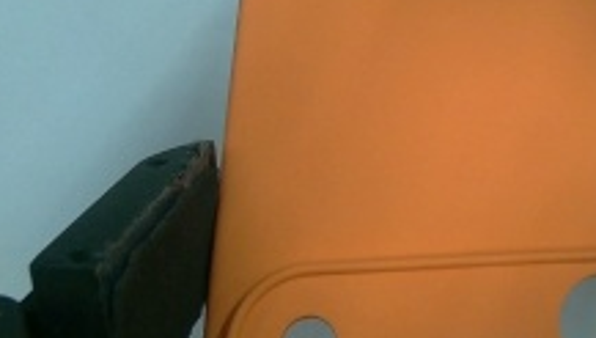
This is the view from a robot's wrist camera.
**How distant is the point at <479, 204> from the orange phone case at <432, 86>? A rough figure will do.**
Roughly 21 millimetres

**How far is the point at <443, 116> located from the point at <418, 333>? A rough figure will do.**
Roughly 33 millimetres

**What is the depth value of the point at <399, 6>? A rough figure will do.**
Roughly 101 millimetres

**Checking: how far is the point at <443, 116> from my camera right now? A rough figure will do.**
Roughly 90 millimetres

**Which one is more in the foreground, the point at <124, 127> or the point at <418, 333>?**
The point at <418, 333>

